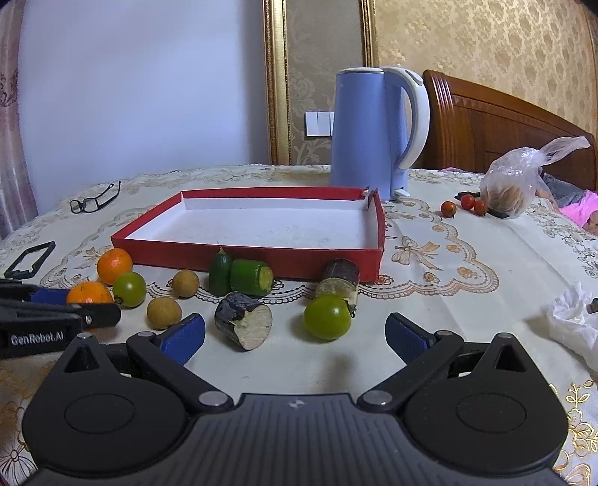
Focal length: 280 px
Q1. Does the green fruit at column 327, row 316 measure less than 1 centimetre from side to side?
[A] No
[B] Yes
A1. [A] No

